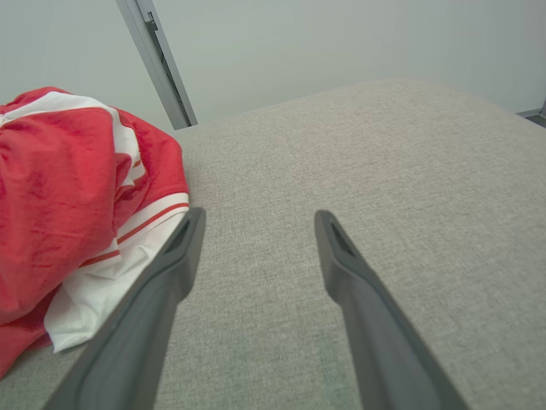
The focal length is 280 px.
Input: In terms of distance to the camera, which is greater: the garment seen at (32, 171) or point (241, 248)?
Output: Point (241, 248)
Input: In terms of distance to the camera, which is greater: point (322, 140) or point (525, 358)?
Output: Point (322, 140)
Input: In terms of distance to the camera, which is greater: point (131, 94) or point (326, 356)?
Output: Point (131, 94)
